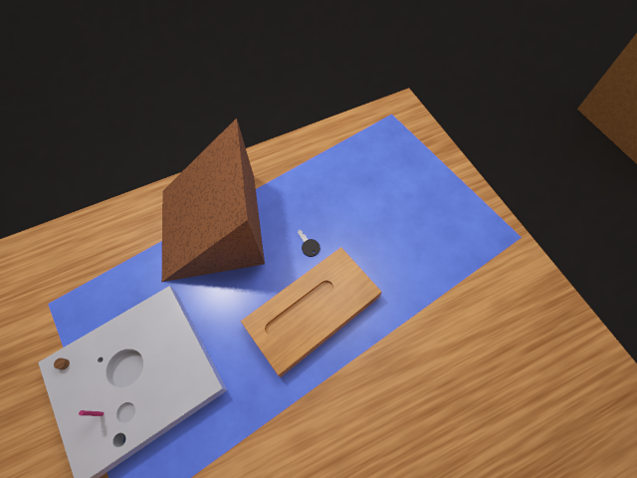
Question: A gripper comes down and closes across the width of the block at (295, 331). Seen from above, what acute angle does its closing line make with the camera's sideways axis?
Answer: 55 degrees

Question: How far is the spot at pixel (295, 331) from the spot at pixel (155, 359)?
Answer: 6.8 inches

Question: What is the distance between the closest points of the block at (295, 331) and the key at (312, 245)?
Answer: 0.8 inches

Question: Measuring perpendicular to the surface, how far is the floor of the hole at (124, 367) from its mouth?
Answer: 0.5 inches

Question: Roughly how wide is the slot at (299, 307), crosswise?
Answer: 0.8 inches

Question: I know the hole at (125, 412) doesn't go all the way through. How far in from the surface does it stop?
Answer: 0.2 inches

